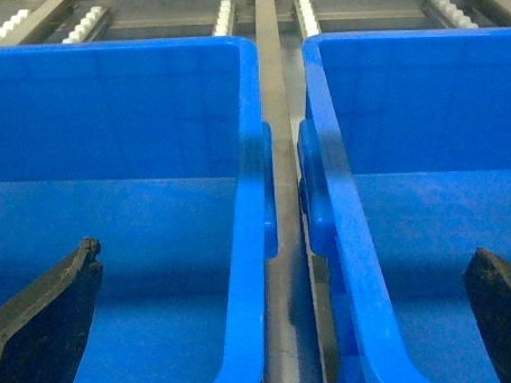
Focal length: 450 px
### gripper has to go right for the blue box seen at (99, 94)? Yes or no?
No

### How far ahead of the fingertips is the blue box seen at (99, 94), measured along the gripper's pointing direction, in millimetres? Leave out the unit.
316

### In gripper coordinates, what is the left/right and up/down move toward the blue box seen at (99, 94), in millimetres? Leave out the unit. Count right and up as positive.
[-146, -89]

